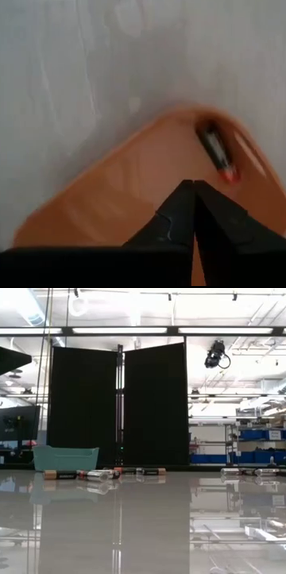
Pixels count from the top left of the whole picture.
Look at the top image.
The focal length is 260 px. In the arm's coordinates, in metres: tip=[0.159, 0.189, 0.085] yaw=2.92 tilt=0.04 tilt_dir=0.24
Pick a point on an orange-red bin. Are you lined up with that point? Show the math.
Orange-red bin: pixel (110, 190)
Spot straight below the gripper: (187, 126)
Gap right in the picture ≈ -0.060 m
Gap up in the picture ≈ -0.052 m
Picture right, in the arm's axes = (cos(yaw), sin(yaw)) = (cos(2.92), sin(2.92)) = (-0.976, 0.220)
Picture up, in the arm's axes = (-sin(yaw), cos(yaw)) = (-0.220, -0.976)
Move = gap right × picture right + gap up × picture up = -0.060 × (-0.976, 0.220) + (-0.052) × (-0.220, -0.976) = (0.070, 0.038) m
New position = tip + move = (0.159, 0.189) + (0.070, 0.038) = (0.229, 0.227) m
Distance to move = √(0.070² + 0.038²) = 0.080 m
Lined up (within 0.02 m)? 0.080 ≥ 0.02, so no
